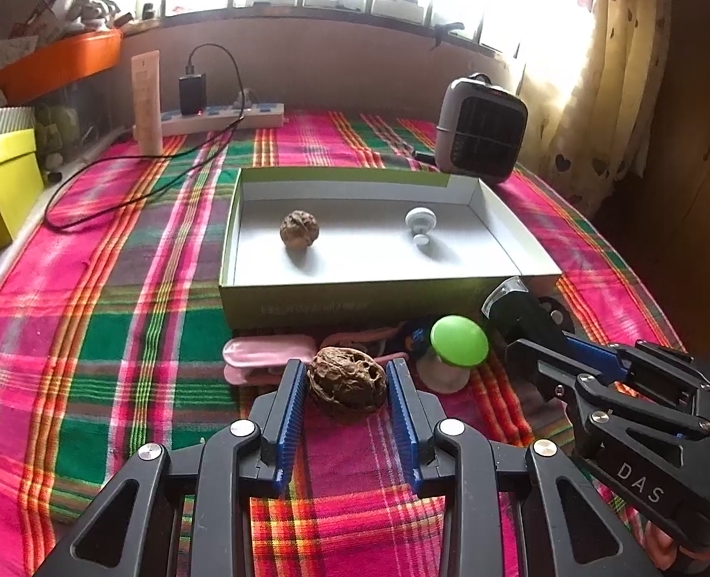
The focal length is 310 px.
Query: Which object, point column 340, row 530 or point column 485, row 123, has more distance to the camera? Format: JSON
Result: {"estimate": "point column 485, row 123"}
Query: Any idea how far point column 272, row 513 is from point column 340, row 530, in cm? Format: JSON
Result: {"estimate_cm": 3.1}
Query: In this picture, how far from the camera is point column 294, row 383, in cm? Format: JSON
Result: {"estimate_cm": 10.1}
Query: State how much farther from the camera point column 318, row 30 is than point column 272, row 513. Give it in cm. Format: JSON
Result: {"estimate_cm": 34.5}
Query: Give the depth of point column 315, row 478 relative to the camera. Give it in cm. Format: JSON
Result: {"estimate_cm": 12.3}
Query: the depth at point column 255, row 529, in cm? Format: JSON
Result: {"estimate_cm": 10.0}
